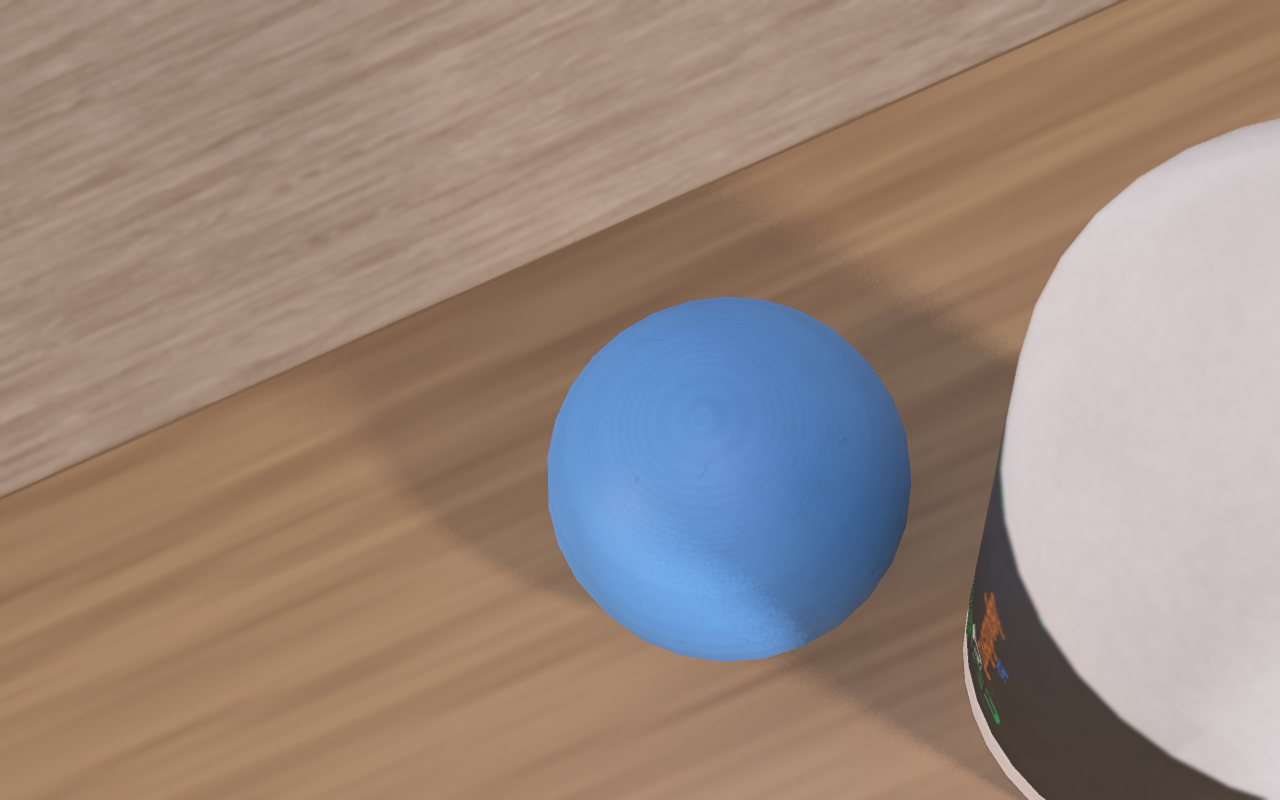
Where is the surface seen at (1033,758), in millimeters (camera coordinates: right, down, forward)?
(53, 48, 185)

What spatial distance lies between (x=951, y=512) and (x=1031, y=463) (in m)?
0.121

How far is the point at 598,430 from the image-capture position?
19.8 centimetres

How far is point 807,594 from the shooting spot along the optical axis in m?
0.195

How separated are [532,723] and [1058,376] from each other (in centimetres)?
14.4

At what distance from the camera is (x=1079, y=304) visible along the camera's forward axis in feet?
0.385

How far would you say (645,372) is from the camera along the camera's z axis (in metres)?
0.197

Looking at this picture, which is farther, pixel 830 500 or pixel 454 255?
pixel 454 255

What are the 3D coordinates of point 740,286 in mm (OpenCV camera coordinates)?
(19, -21, 259)

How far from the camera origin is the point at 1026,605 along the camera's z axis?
0.136 metres

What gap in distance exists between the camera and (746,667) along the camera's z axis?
0.234 metres

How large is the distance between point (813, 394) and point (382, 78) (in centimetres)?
130.6

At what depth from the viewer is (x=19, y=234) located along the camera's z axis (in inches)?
56.54

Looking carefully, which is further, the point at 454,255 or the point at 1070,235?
the point at 454,255

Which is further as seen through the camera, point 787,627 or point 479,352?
point 479,352

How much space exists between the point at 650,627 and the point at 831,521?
0.032 meters

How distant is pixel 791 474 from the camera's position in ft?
0.619
